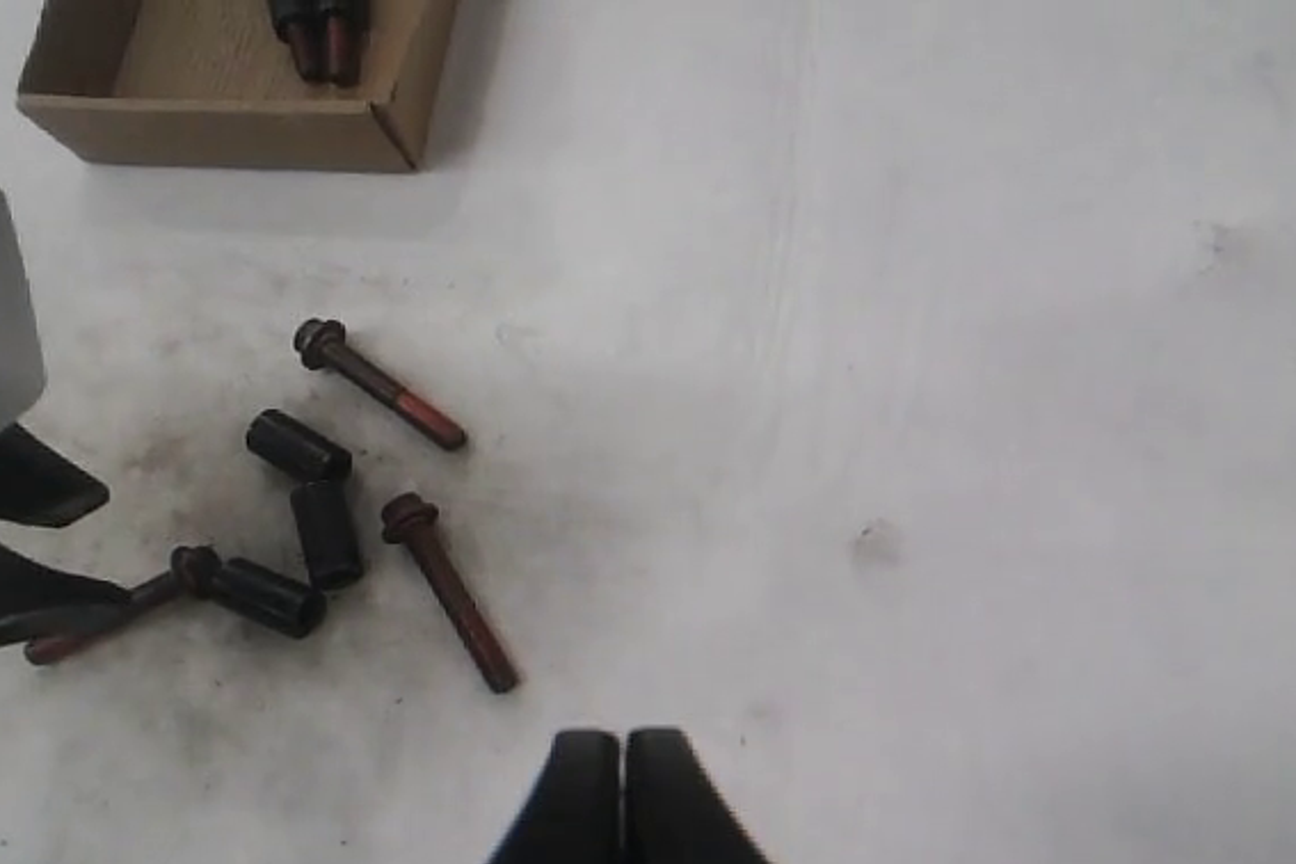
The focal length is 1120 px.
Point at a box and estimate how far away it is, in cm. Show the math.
Position in the image: (232, 131)
Edge pixels: (19, 86), (437, 86)
Size in the image = 437 - 19 = 418 px
Physical size ~ 16.6 cm
Depth = focal length * physical size / size in the image = 1120 * 16.6 / 418 = 44.5 cm
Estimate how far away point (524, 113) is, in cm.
43.7
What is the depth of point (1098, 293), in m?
0.368
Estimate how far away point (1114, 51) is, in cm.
39.6
